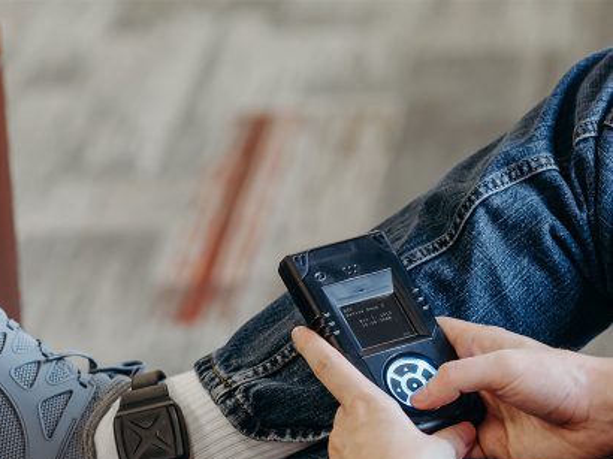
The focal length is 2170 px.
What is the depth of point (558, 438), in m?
1.35
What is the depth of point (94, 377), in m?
1.48
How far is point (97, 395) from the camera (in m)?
1.46
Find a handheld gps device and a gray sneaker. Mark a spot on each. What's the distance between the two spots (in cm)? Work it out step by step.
Handheld gps device: pixel (376, 320), depth ≈ 135.8 cm
Gray sneaker: pixel (6, 435), depth ≈ 140.6 cm
Offset across the image ≈ 24.6 cm
Depth offset = 140.6 − 135.8 = 4.8 cm
Straight-line distance = √(offset across the image² + depth offset²) = √(24.6² + 4.8²) = 25.1 cm
